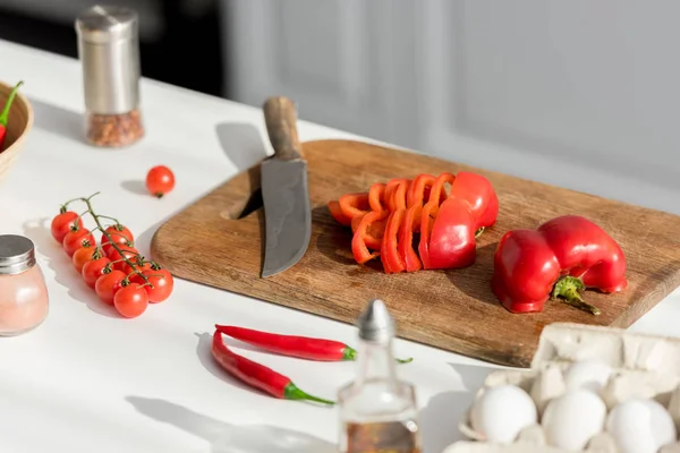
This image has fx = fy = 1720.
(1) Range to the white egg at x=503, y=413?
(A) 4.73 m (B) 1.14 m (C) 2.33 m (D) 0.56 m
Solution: (B) 1.14 m
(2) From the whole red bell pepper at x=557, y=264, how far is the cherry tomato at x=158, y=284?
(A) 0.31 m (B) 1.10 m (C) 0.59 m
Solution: (A) 0.31 m
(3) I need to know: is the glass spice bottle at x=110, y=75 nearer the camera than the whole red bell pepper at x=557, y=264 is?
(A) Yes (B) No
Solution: (B) No
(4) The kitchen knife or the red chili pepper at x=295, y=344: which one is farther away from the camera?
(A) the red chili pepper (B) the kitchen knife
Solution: (B) the kitchen knife
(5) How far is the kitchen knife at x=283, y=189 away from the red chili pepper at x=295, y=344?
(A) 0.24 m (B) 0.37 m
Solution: (A) 0.24 m
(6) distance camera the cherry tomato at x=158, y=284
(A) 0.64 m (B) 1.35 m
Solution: (B) 1.35 m
